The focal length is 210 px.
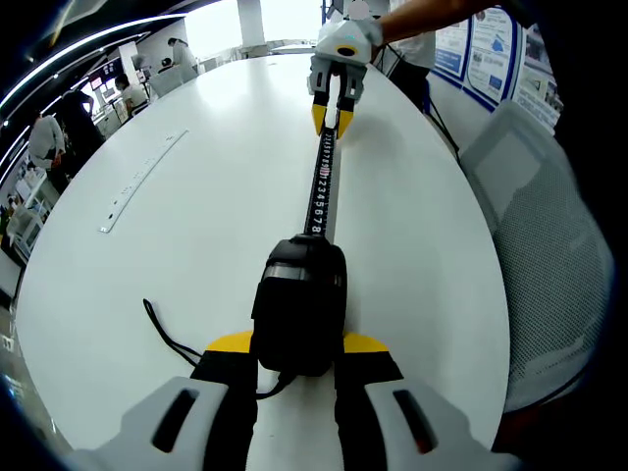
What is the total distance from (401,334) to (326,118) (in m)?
0.38

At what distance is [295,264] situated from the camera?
0.09m

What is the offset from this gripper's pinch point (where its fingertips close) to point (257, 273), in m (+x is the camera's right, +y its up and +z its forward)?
(-0.048, 0.026, 0.069)

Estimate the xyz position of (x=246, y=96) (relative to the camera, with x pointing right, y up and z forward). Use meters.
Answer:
(-0.169, 0.403, 0.472)

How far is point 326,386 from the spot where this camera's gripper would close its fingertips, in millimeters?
59

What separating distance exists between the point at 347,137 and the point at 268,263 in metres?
0.29

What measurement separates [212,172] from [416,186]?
0.951 ft

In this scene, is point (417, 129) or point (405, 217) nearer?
point (405, 217)

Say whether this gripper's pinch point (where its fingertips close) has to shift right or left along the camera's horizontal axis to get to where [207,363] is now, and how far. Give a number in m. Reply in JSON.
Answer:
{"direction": "left", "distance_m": 0.047}

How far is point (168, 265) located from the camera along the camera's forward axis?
188 millimetres

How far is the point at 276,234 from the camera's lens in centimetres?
20.8

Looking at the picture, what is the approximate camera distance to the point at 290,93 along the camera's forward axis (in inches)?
18.26

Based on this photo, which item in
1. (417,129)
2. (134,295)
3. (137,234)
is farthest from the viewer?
(417,129)

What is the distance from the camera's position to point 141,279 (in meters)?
0.18

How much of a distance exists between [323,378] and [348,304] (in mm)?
66

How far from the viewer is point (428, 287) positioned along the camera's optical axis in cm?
17.1

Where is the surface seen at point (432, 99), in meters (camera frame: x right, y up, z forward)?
(1.652, 1.812, 1.871)

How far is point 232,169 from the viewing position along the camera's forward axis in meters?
0.27

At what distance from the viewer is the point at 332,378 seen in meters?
0.13

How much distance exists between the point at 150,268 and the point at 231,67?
4.753ft

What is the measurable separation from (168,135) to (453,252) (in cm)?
59.4

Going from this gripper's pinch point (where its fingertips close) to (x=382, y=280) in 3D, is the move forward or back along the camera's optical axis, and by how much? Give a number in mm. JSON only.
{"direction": "forward", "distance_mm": 63}

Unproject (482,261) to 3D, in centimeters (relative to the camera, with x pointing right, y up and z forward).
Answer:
(21.5, -2.9, 18.2)

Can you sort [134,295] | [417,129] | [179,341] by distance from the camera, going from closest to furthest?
[179,341] → [134,295] → [417,129]

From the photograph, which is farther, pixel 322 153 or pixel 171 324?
pixel 322 153

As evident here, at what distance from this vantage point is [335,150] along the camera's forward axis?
0.941 feet
